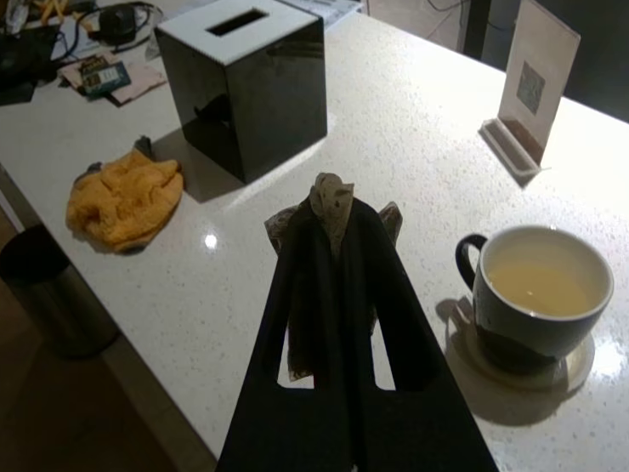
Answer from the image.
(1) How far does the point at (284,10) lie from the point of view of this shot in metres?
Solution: 0.622
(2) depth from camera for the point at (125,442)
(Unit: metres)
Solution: 1.261
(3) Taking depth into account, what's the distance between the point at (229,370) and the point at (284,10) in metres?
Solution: 0.406
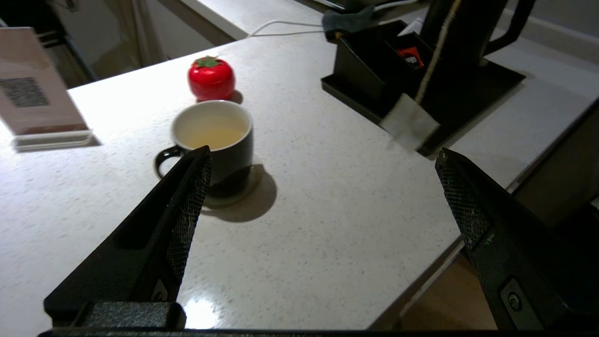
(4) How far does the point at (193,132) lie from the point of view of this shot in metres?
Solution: 0.377
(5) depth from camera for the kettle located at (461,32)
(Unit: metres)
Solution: 0.546
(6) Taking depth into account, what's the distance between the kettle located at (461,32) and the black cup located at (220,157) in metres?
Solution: 0.494
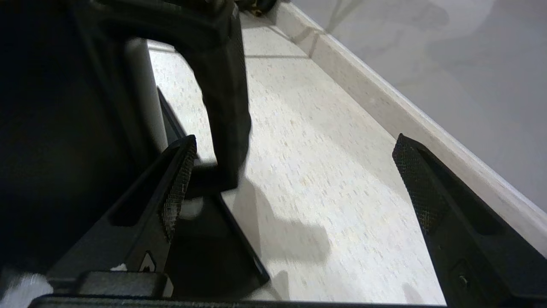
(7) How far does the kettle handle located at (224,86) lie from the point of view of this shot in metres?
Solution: 0.124
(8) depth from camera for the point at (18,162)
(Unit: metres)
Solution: 0.107
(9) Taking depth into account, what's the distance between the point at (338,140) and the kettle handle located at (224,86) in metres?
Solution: 0.235
